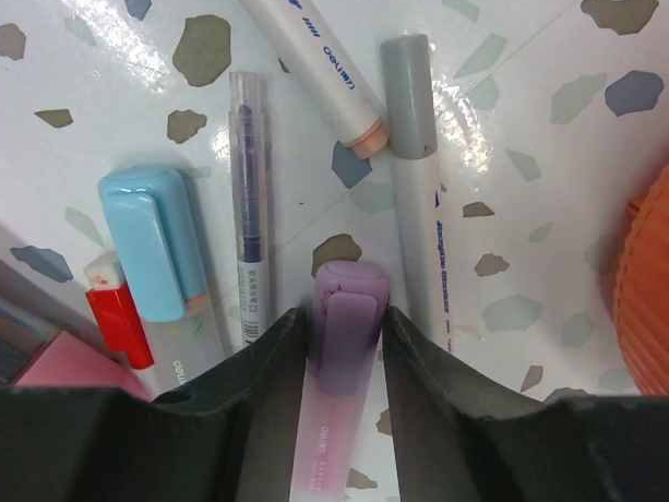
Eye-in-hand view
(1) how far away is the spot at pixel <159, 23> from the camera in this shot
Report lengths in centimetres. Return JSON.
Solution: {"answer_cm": 11.4}
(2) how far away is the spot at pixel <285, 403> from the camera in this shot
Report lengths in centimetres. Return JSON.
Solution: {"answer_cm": 8.8}
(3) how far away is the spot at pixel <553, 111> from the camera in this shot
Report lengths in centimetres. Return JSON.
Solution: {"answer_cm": 12.1}
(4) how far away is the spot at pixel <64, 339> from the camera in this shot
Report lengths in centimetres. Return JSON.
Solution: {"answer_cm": 13.9}
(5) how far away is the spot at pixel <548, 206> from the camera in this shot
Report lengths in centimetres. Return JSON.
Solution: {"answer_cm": 13.3}
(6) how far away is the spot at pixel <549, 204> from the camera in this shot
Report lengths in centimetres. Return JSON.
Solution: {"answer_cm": 13.3}
